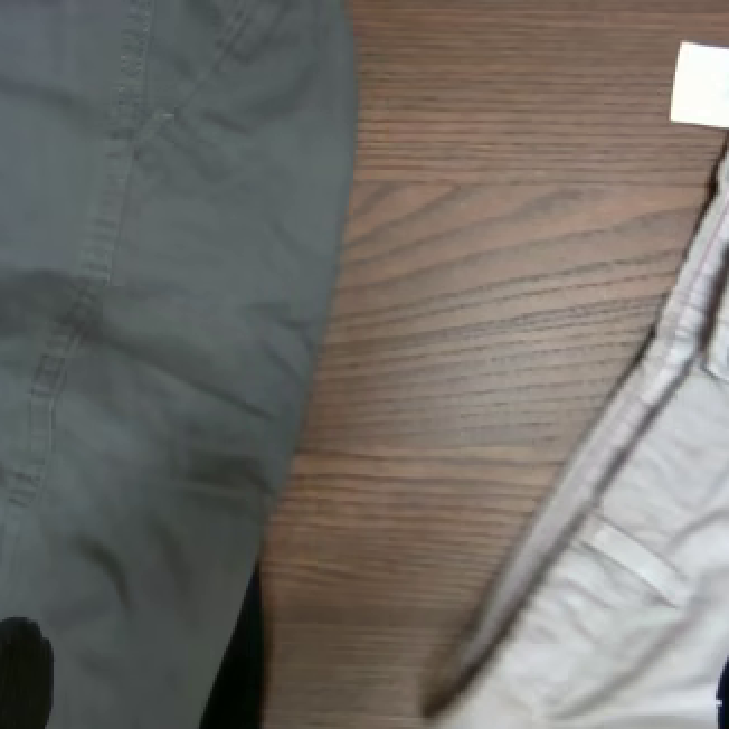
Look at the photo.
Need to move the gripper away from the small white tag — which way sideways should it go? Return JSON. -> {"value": "left"}
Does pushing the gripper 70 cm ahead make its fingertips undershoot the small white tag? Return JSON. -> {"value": false}
